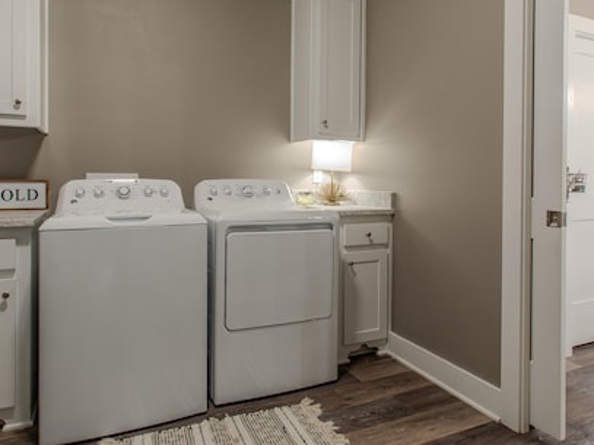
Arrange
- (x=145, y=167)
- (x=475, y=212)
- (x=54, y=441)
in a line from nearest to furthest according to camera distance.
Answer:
(x=54, y=441)
(x=475, y=212)
(x=145, y=167)

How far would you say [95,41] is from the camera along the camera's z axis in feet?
7.43

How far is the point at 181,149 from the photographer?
2546 millimetres

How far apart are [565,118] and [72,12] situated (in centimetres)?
259

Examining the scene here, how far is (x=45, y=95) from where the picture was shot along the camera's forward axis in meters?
2.13

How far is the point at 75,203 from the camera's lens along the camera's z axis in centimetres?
196

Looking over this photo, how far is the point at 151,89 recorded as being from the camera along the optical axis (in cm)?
244

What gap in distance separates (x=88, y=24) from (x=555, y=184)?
2566 mm

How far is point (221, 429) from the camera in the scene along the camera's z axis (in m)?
1.81

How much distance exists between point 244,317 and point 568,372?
1915 millimetres

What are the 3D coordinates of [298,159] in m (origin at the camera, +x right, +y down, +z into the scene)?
(0.01, -0.47, 2.94)

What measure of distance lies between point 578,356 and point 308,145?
221cm

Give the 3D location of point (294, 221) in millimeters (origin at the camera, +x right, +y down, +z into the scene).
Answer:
(-19, -17, 2082)

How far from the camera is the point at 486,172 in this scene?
1.92m

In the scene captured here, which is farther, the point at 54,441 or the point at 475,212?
the point at 475,212

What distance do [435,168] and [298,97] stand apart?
1.11m

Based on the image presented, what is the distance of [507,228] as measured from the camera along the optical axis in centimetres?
183

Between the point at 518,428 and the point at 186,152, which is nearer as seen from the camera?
the point at 518,428

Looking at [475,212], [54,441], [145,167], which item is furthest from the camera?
[145,167]

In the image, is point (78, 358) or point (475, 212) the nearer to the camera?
point (78, 358)

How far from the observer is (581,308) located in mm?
2808

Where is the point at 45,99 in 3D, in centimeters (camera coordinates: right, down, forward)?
(-140, -69, 212)

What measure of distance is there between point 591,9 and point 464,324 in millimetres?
2230
